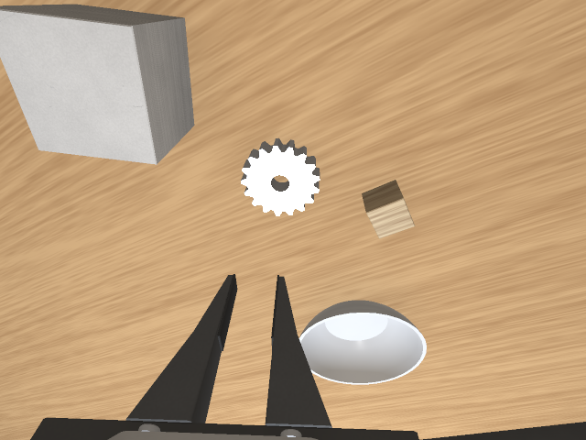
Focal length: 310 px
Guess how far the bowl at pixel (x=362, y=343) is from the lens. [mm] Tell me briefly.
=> Looking through the camera, the bowl at pixel (x=362, y=343) is about 324 mm away.
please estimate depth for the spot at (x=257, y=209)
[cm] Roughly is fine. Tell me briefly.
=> Seen from the camera, the spot at (x=257, y=209) lies at a depth of 24 cm.
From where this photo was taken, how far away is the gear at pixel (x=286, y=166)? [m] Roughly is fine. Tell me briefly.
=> The estimated depth of the gear at pixel (x=286, y=166) from the camera is 0.20 m.
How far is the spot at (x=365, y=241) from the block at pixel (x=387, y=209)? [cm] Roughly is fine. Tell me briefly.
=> The 3D distance between the spot at (x=365, y=241) and the block at pixel (x=387, y=209) comes to 6 cm.
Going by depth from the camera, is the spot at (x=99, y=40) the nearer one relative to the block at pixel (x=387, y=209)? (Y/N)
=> Y
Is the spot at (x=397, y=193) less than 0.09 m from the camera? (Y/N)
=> N
